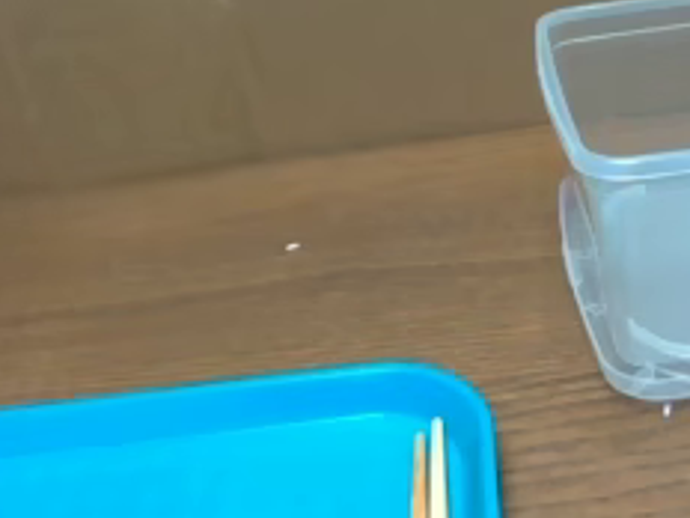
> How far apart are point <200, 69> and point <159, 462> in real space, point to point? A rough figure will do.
The distance separating point <200, 69> and point <159, 462> is roughly 0.30 meters.
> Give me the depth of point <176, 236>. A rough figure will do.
The camera depth at point <176, 236> is 0.58 meters.
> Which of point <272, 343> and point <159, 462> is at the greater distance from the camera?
Measured from the camera, the farther of point <272, 343> and point <159, 462> is point <272, 343>.
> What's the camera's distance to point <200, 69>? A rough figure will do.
The camera is separated from point <200, 69> by 0.63 meters.
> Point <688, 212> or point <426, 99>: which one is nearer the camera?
Of point <688, 212> and point <426, 99>, the camera is closer to point <688, 212>.
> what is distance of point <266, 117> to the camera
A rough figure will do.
The distance between the lens and point <266, 117> is 0.64 meters.
